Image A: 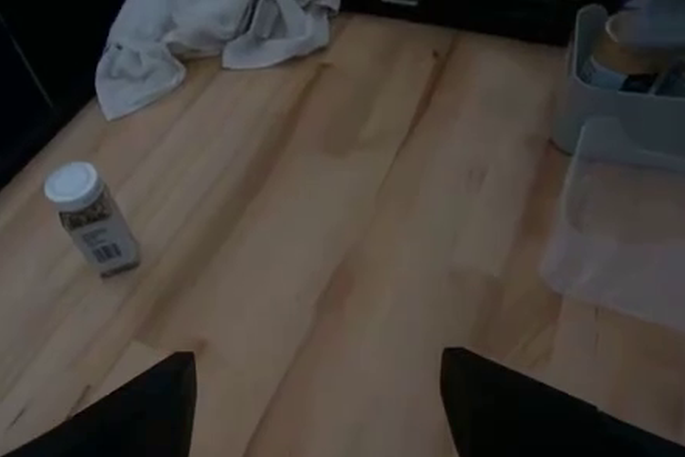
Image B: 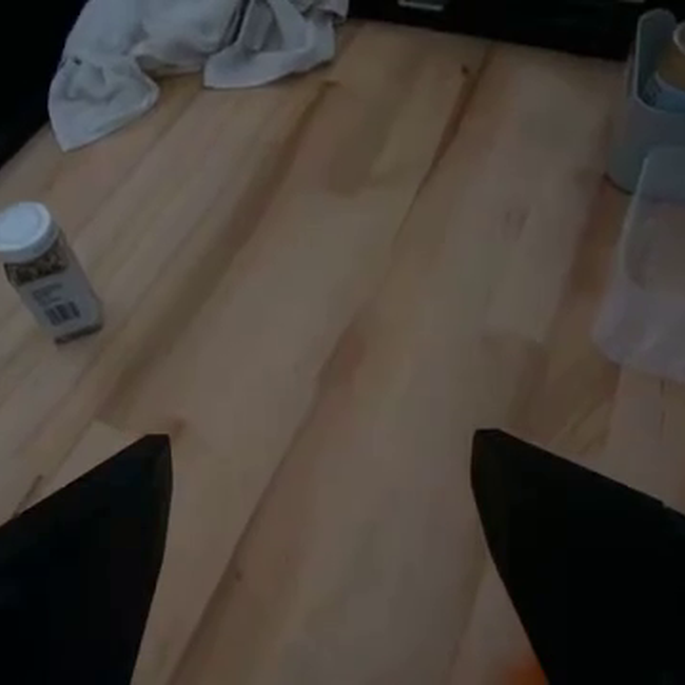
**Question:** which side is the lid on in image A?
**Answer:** Left.

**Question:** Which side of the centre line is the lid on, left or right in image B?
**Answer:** Left.

